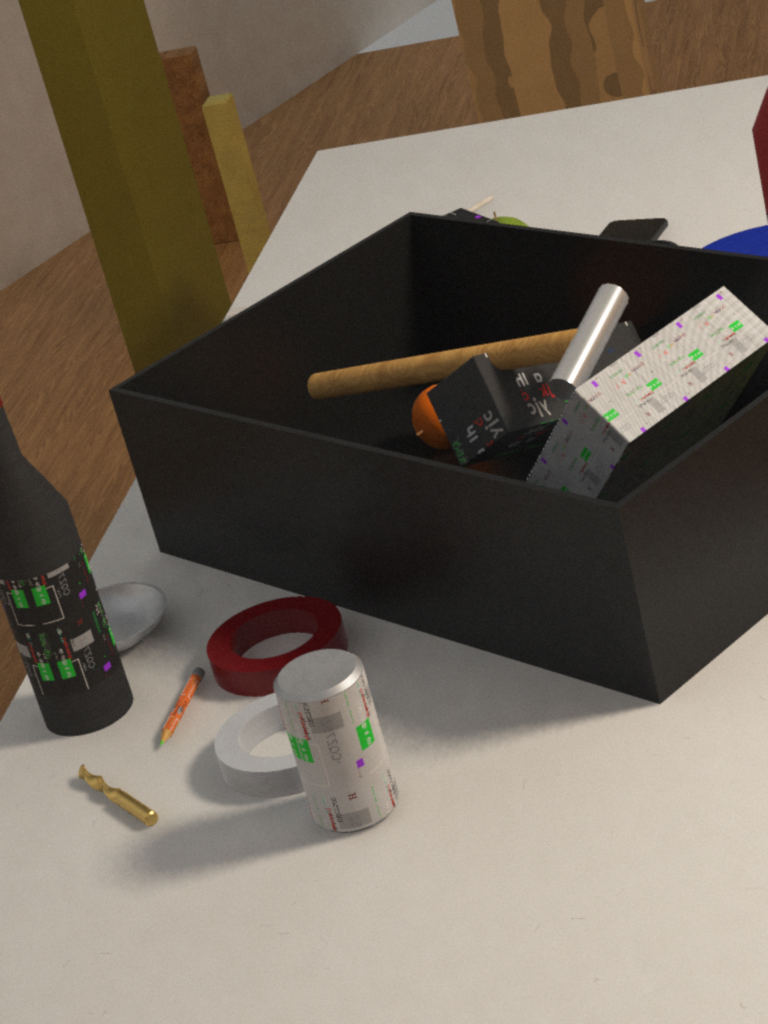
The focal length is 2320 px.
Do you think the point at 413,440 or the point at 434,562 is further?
the point at 413,440

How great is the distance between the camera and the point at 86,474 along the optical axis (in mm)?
4572

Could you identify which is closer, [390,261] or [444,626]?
[444,626]

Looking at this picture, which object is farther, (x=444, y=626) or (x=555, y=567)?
(x=444, y=626)

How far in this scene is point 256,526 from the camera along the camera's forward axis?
6.635ft

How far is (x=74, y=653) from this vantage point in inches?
73.62

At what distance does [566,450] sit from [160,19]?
434.6 centimetres

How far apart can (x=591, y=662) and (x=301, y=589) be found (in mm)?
338

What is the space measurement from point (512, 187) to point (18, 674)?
4.966 ft

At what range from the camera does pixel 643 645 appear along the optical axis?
5.653 ft

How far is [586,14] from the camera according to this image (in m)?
4.267

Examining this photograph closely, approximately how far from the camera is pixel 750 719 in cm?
169.8

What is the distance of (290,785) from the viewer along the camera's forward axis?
5.736ft

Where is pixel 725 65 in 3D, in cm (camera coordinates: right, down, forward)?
(85.9, -112.3, 584.7)

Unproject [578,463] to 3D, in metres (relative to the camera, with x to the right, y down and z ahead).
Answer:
(0.160, -0.040, 1.912)

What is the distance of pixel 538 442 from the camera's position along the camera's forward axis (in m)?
2.064

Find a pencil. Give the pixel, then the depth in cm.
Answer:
[182,704], 189.2 cm

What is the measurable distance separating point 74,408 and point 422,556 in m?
3.100
